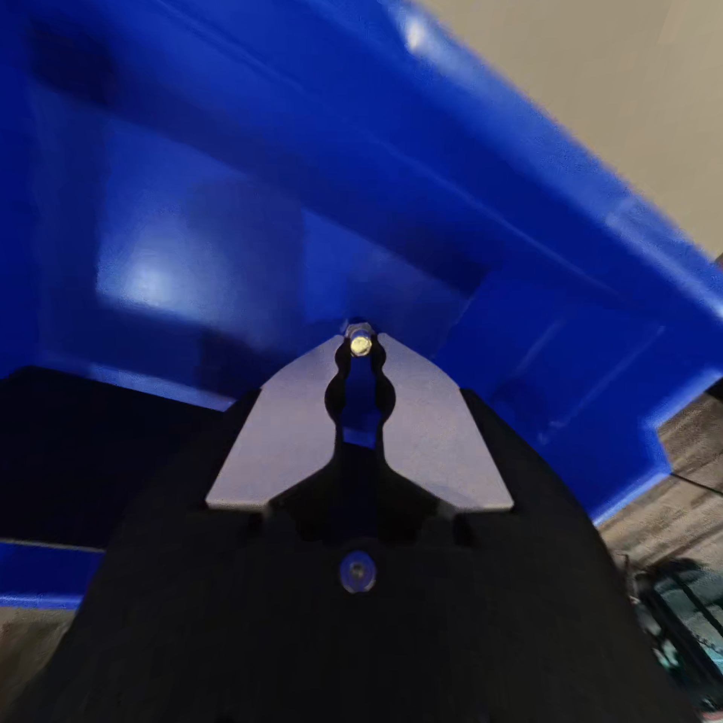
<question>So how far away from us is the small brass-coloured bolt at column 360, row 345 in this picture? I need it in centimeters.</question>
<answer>Somewhere near 12.5 centimeters.</answer>
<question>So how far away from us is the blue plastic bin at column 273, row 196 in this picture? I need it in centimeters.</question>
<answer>Somewhere near 12.3 centimeters.</answer>
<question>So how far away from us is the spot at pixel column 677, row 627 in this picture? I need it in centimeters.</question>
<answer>Somewhere near 226.3 centimeters.</answer>
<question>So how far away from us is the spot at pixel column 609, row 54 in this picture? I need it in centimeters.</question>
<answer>Somewhere near 11.2 centimeters.</answer>
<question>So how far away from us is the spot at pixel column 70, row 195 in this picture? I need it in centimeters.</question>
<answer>Somewhere near 11.5 centimeters.</answer>
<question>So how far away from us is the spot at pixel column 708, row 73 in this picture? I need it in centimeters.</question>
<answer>Somewhere near 11.8 centimeters.</answer>
